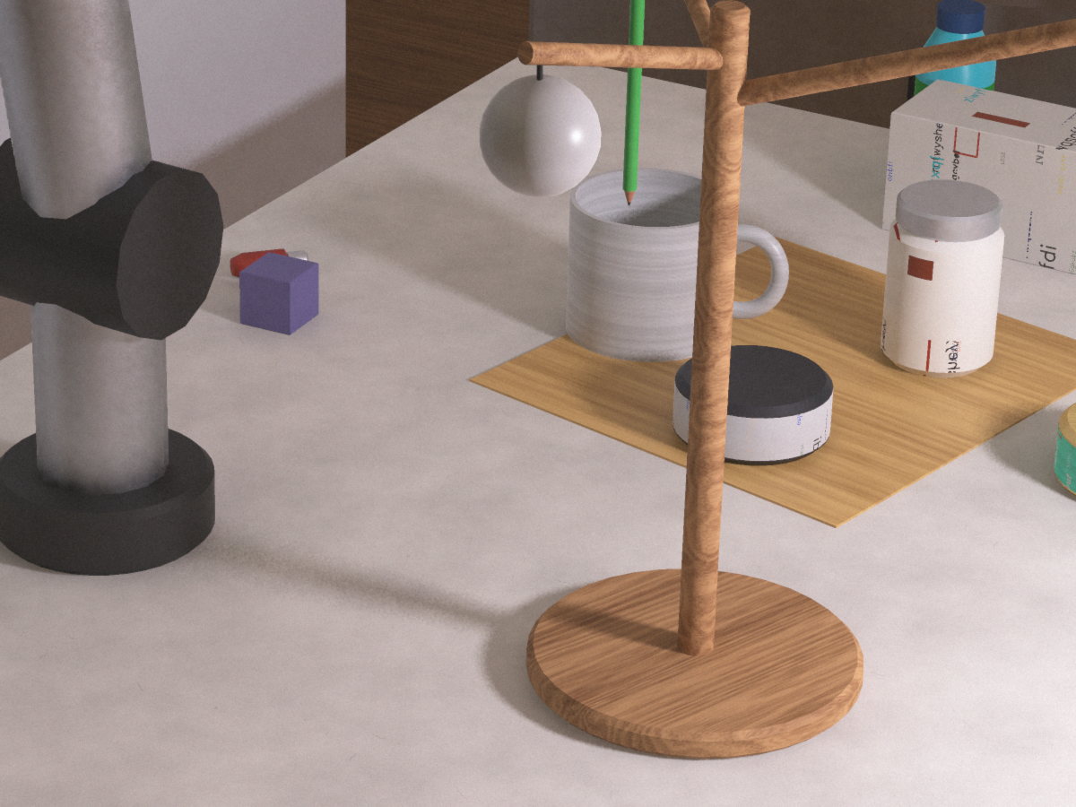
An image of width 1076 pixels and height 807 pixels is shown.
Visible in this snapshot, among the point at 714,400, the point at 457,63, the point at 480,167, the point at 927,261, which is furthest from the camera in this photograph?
the point at 457,63

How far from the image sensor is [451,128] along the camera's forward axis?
219.5cm

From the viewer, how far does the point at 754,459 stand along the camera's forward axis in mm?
1753

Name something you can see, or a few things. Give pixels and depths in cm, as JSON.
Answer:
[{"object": "ball", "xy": [540, 135], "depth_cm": 134.9}, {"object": "block", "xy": [279, 293], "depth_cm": 188.6}]

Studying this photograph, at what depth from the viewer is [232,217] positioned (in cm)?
234.2

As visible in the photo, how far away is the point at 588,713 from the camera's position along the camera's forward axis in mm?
1507

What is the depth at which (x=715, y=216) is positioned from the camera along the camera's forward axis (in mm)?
1455

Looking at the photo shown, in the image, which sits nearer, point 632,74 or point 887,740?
point 887,740

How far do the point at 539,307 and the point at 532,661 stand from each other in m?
0.431

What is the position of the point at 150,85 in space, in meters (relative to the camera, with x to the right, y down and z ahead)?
(-0.259, -0.212, 2.210)

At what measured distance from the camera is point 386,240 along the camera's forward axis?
79.62 inches

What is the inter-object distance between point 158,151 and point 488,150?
90.8cm

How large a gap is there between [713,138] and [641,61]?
0.066 metres

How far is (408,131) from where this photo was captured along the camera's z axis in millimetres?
2188

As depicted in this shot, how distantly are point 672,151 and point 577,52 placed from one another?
0.808 m

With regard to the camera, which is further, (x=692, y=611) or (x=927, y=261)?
(x=927, y=261)

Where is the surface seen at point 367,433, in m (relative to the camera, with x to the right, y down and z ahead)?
(-0.092, 0.016, 1.785)

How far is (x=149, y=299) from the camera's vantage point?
5.196ft
